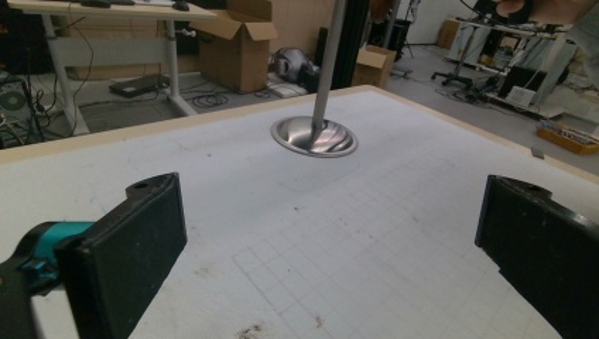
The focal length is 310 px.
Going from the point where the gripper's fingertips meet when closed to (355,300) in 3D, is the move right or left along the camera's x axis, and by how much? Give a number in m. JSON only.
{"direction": "right", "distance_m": 0.039}

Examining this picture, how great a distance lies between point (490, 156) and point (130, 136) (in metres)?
0.619

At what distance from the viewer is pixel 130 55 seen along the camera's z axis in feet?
5.937

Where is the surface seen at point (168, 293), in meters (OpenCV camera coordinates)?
(-0.106, 0.100, 0.247)

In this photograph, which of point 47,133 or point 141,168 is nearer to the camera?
point 141,168

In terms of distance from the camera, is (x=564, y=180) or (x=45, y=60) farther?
(x=45, y=60)

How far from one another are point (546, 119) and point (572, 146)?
0.727 m

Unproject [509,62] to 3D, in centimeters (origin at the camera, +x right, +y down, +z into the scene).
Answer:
(241.6, -123.1, 350.8)

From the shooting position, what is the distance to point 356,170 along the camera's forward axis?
0.455m

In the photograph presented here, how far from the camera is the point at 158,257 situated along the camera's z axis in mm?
70

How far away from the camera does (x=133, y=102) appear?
6.606 feet

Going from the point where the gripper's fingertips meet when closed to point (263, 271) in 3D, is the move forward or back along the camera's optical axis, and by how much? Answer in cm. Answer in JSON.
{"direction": "forward", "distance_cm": 16.5}

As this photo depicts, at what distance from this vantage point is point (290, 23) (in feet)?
9.676

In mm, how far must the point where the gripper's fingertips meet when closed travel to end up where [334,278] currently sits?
195

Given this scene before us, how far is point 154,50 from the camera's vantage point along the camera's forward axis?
1.875 meters

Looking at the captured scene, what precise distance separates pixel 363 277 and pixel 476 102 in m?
3.531

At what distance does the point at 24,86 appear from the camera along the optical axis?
1.297 meters

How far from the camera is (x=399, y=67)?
377.6 centimetres

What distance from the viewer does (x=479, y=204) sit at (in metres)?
0.426

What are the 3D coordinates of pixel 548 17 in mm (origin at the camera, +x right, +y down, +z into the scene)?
(311, -190, 381)

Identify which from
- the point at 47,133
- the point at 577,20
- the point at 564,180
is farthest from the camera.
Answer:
the point at 47,133

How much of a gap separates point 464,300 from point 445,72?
14.045 feet

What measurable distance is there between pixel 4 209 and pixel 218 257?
0.706ft

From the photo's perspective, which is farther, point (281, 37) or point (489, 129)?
point (281, 37)

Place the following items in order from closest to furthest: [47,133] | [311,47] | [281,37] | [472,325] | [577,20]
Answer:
[472,325] < [577,20] < [47,133] < [281,37] < [311,47]

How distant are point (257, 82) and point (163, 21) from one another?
2.531 ft

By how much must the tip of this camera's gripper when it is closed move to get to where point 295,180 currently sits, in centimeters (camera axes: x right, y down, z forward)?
(-1.5, 0.7, 29.7)
